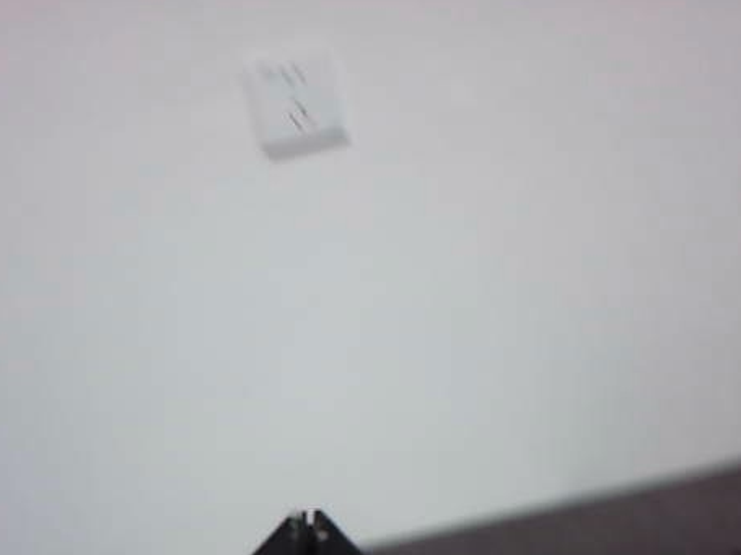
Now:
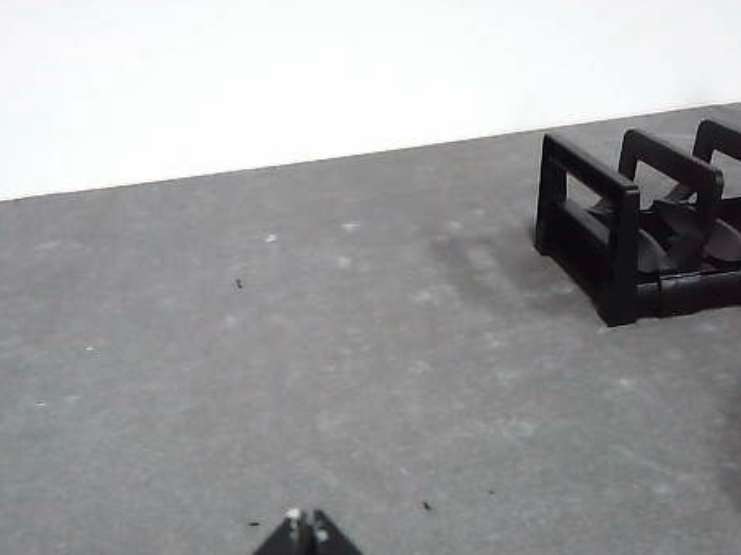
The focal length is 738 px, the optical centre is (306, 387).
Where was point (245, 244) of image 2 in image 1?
out of view
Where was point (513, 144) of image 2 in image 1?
[572, 519]
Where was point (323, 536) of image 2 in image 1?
on the gripper
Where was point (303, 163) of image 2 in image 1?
[389, 549]
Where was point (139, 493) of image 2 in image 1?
out of view
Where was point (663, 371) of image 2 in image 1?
out of view
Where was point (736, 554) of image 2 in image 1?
out of view
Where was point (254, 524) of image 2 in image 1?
out of view
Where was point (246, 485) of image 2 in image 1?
out of view
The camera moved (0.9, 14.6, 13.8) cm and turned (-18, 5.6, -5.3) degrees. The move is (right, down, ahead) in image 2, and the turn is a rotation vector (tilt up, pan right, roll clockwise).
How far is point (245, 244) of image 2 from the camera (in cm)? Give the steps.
Match in image 1: out of view, so can't triangulate
Depth by eye ≈ 58.5 cm
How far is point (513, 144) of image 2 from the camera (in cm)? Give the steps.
Match in image 1: (572, 519)
Lens distortion: small
Without the rotation = (572, 519) rotated by (18, -5.6, 5.3) degrees = (488, 305)
Parallax in y = 305 − 144 = 161 px
Pixels from centre = 305 − 387 = -82 px
Depth = (focal length × move down − pixels from centre × move ahead) / parallax = (738 × 14.6 − (-82) × 13.8) / 161 = (10774.8 − (-1131.6)) / 161 = 11906.4 / 161 = 74.0 cm
